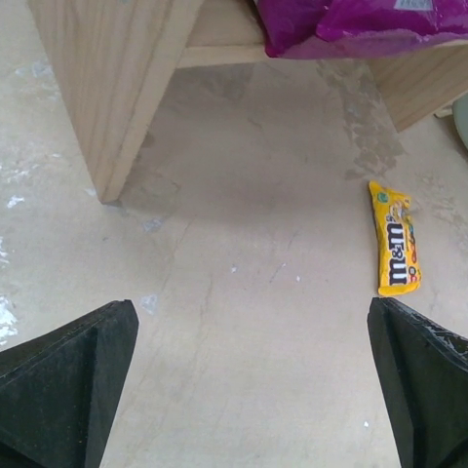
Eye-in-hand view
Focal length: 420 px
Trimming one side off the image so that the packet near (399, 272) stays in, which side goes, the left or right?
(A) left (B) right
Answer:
(A) left
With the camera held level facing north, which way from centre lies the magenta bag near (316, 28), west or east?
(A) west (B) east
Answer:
(B) east
